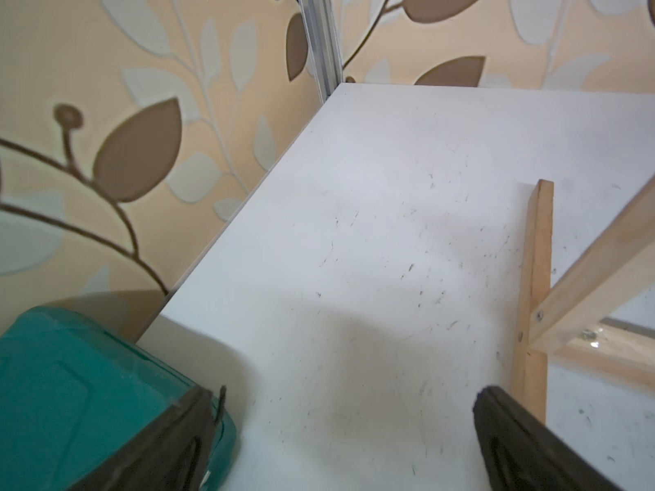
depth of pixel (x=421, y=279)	224 millimeters
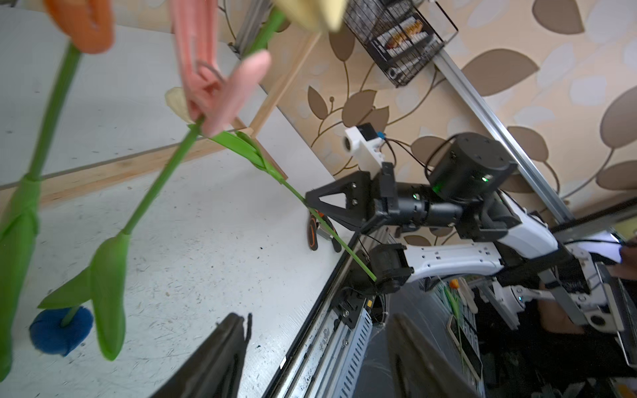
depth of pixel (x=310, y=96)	765 millimeters
